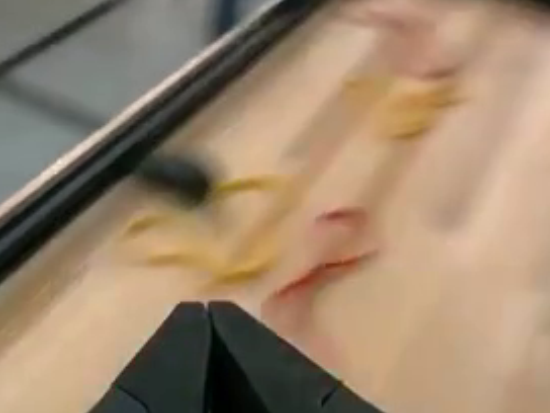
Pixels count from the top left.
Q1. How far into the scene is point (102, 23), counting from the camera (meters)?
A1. 2.389 m.

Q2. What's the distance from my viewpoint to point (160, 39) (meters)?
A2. I'd say 2.336 m.

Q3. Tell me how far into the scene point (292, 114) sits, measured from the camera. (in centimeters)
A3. Close to 46.6 cm.

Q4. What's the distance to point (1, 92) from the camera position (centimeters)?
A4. Close to 198.5 cm.

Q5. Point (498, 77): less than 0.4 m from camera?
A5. No

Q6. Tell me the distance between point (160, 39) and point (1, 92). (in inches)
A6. Estimated: 24.5 in.

